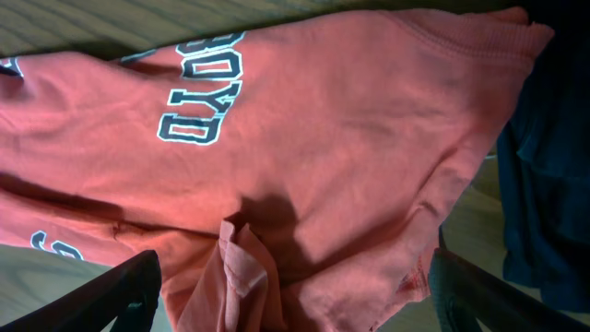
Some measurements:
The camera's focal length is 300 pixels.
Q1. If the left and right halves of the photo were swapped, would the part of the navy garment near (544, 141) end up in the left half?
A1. yes

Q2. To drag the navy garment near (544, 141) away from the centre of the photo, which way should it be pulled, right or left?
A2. right

